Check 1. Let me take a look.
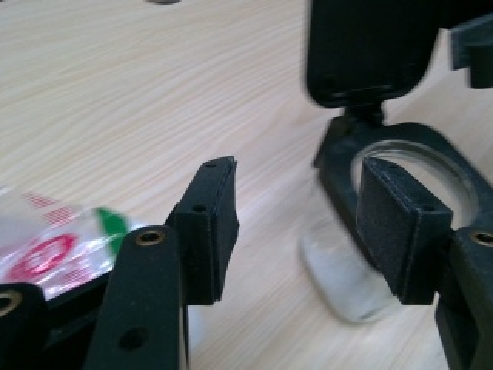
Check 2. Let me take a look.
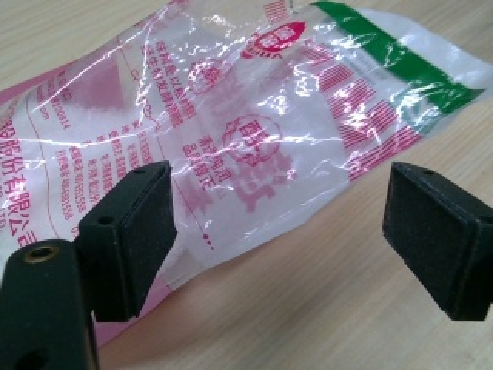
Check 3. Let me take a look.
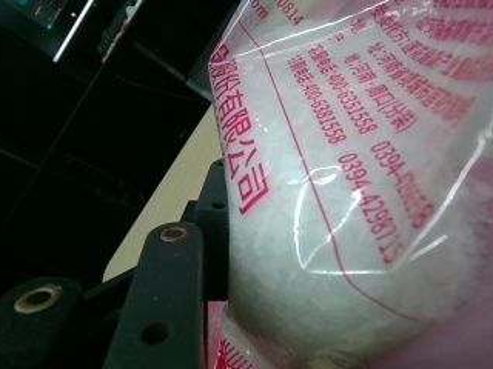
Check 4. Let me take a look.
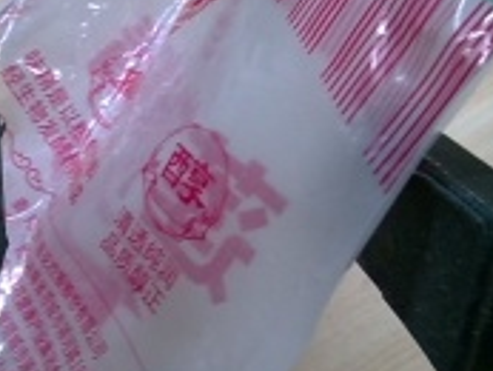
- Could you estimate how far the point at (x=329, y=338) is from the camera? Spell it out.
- seventeen centimetres
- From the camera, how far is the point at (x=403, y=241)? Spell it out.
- nine centimetres
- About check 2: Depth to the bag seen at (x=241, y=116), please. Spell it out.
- twelve centimetres
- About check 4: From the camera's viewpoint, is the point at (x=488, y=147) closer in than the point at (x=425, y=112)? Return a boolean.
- false
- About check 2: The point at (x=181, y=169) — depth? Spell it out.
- eleven centimetres
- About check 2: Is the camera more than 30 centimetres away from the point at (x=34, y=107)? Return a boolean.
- false
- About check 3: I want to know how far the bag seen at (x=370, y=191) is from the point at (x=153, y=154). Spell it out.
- one hundred eighty-one centimetres
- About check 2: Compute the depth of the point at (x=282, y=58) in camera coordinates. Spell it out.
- thirteen centimetres
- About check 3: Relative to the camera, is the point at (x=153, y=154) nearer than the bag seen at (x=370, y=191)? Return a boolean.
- false
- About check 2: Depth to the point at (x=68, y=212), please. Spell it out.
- twelve centimetres
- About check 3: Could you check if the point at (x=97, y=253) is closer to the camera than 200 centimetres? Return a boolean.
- true
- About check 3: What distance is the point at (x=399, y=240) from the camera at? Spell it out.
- six centimetres
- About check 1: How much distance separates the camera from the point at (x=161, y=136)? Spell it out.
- twenty-eight centimetres
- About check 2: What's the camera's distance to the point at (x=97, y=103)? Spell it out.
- fourteen centimetres
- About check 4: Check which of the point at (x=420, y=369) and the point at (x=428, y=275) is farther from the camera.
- the point at (x=420, y=369)
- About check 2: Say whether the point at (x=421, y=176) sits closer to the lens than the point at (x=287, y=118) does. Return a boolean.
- true
